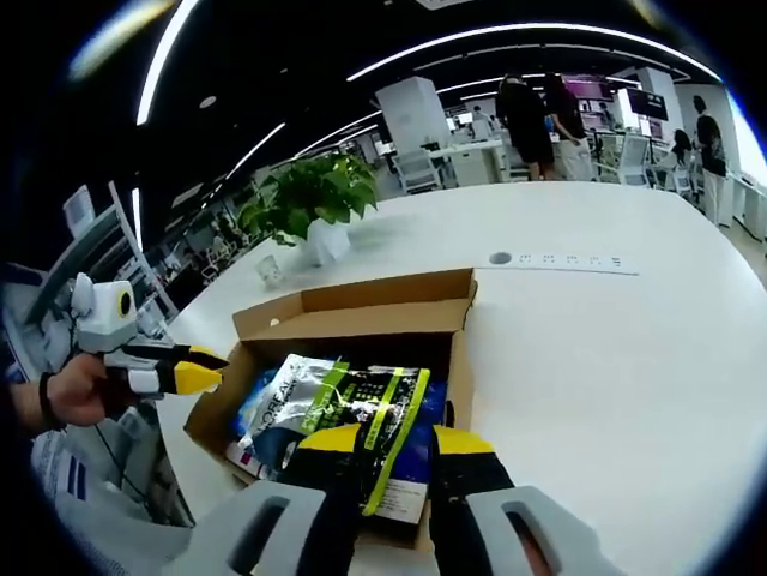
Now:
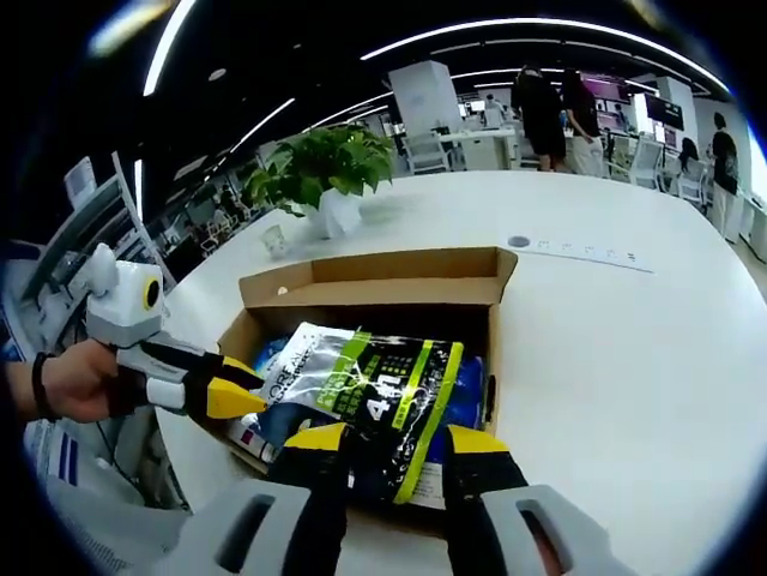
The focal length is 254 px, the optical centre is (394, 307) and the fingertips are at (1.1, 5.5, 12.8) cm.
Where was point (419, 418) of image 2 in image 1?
[388, 440]
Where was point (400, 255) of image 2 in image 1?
[379, 282]
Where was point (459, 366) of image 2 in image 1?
[426, 391]
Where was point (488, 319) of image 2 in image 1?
[451, 345]
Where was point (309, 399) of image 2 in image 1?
[295, 423]
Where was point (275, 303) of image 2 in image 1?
[266, 335]
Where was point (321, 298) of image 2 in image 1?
[308, 329]
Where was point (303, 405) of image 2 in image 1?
[290, 429]
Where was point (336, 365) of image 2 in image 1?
[318, 392]
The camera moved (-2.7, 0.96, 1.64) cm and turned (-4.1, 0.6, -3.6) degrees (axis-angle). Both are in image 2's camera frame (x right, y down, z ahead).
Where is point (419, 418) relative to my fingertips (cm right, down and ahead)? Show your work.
Match in image 1: (388, 440)
Lens distortion: too large to triangulate
Estimated depth ≈ 14.5 cm
Right of the camera ≈ 1.5 cm
Down from the camera ≈ 6.8 cm
Offset = (right, down, depth) - fingertips = (1.5, 6.8, 14.5) - (1.1, 5.5, 12.8) = (0.4, 1.3, 1.7) cm
Between the fingers? no
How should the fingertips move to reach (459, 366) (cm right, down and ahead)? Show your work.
Match in image 1: (426, 391)
Lens distortion: small
Without the rotation = (426, 391) rotated by (4.1, -0.6, 3.6) degrees = (418, 373)
Disparity in x = 418 - 459 = -41 px
Pixels from centre = 418 - 394 = 24 px
Depth = (focal length × move right - pixels from centre × move ahead) / disparity = (254 × (-2.7) - 24 × 1.64) / (-41) = (-685.8 - 39.36) / (-41) = -725.16 / (-41) = 17.7 cm
Right of the camera ≈ 4.7 cm
Down from the camera ≈ 4.3 cm
Offset = (right, down, depth) - fingertips = (4.7, 4.3, 17.7) - (1.1, 5.5, 12.8) = (3.6, -1.2, 4.9) cm
Between the fingers? no
